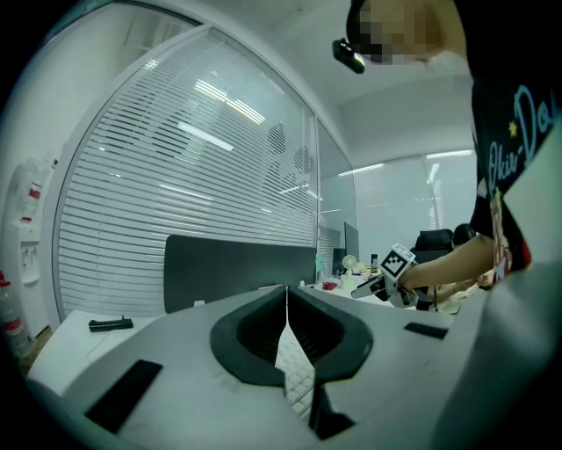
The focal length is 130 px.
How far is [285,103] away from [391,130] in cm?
218.1

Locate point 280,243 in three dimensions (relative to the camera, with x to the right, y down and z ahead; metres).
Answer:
(-0.009, 0.106, 0.707)

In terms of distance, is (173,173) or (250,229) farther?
(250,229)

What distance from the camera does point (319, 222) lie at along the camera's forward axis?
0.976 meters

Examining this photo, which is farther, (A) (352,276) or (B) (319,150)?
(B) (319,150)

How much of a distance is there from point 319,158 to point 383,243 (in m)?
1.589

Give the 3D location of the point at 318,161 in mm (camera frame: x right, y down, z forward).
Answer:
(311, -543, 1059)

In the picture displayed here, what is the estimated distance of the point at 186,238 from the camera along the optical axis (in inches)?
12.93

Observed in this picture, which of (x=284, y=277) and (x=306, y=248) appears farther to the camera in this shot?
(x=306, y=248)

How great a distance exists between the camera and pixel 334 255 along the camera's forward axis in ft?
3.535

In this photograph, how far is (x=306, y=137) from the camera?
1010mm

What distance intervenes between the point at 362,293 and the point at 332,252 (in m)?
0.860

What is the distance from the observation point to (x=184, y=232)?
1.239 feet

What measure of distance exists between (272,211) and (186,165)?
1.432 ft

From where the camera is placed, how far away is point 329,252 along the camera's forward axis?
109.6 centimetres

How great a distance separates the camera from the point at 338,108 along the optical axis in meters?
2.270

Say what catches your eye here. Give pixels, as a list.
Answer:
- keyboard [294, 373]

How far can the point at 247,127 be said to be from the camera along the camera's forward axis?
0.586 meters
